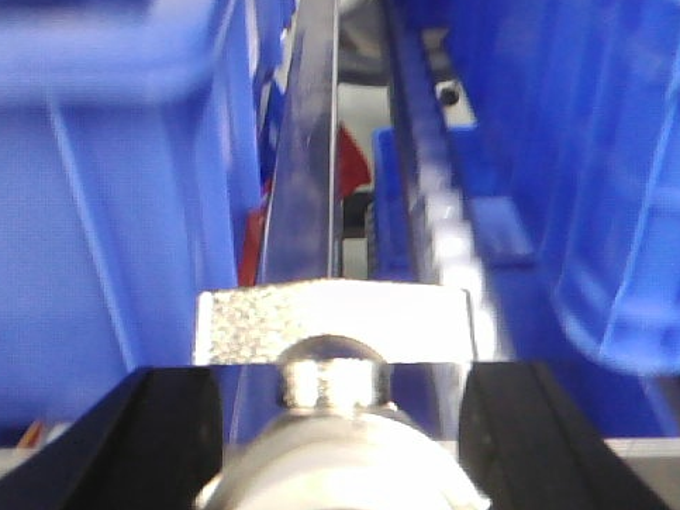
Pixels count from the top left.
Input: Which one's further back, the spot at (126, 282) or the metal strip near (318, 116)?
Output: The metal strip near (318, 116).
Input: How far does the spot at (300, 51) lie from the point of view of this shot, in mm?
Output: 543 mm.
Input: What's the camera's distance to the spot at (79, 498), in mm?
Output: 77 mm.
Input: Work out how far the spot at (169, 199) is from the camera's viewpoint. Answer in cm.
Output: 21.7 cm.
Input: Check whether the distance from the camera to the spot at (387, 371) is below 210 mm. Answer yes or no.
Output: Yes.
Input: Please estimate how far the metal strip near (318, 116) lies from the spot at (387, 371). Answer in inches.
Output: 14.5 in.
